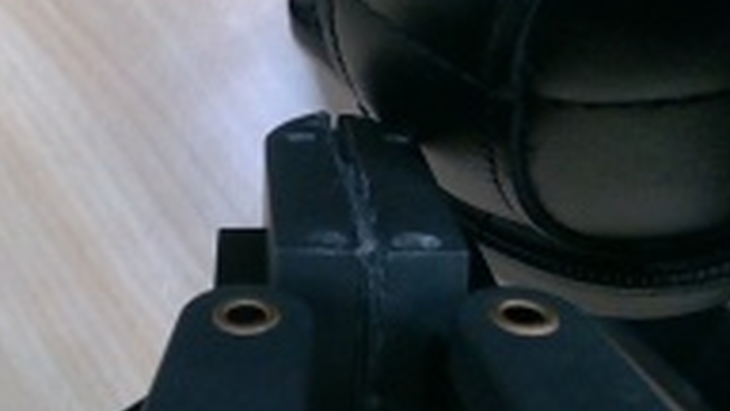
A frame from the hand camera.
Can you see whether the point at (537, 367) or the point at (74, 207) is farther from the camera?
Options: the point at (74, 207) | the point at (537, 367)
the point at (74, 207)

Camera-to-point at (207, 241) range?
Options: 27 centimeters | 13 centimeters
27 centimeters

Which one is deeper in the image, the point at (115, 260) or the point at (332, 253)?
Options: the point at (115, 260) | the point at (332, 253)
the point at (115, 260)

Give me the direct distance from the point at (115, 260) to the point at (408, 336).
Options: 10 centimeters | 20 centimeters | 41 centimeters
20 centimeters

